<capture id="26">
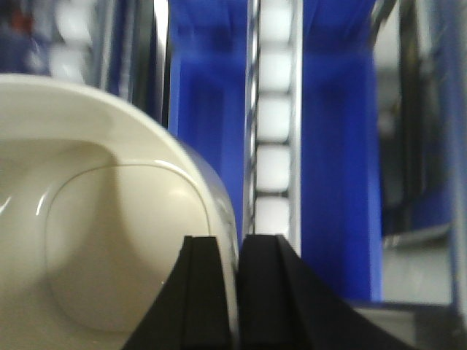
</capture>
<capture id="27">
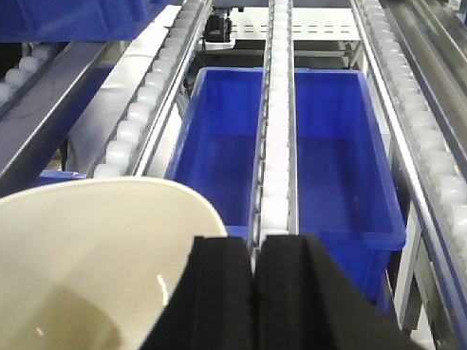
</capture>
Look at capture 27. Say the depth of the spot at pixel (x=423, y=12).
around 708 mm
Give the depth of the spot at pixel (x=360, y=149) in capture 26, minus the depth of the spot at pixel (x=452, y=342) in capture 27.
406 mm
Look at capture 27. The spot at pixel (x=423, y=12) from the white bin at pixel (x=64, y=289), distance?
around 674 mm
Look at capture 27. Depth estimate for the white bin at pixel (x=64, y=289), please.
around 251 mm
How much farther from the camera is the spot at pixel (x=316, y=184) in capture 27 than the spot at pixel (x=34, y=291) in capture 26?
750 mm
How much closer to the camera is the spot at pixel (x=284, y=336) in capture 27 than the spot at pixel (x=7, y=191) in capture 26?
83 mm
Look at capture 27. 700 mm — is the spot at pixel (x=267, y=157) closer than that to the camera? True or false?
true
